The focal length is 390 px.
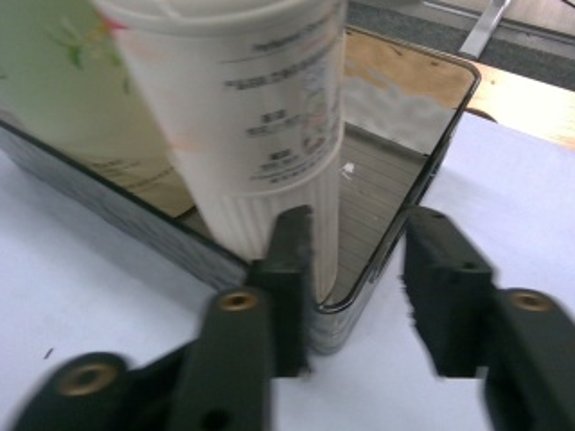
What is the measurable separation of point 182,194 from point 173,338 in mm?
79

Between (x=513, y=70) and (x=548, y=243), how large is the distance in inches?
49.36

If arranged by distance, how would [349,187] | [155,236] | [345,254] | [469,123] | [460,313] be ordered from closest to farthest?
1. [460,313]
2. [155,236]
3. [345,254]
4. [349,187]
5. [469,123]

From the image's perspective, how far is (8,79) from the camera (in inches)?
6.07

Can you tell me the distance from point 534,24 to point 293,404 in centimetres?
164.6

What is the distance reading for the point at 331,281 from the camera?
0.20m

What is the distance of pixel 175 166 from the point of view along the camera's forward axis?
0.21 metres

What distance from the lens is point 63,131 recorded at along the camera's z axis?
176 millimetres

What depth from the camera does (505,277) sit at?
8.28 inches

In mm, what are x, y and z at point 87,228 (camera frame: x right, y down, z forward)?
(-123, 8, 252)

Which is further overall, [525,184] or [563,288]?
[525,184]

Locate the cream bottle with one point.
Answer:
(250,126)

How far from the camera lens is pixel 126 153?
0.19 m

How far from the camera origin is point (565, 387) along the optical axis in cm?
4.9

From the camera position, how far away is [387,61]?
0.22m

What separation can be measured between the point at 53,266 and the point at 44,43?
0.465 ft

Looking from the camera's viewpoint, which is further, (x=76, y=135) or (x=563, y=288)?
(x=563, y=288)

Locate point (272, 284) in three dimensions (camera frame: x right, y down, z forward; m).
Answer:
(-0.003, 0.013, 0.076)

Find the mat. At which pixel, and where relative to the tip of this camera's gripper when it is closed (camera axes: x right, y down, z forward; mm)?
(574, 223), offset (157, -3, 112)
